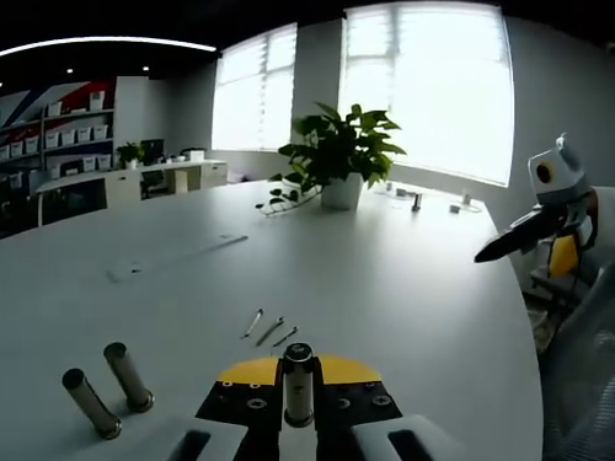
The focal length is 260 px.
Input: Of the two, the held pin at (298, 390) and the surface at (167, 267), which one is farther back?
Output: The surface at (167, 267), I'd say.
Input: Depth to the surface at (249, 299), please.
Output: 328 mm.
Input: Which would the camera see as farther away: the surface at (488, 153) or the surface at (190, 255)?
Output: The surface at (488, 153) sits farther back.
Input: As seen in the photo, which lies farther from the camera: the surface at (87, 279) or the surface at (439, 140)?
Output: I think the surface at (439, 140).
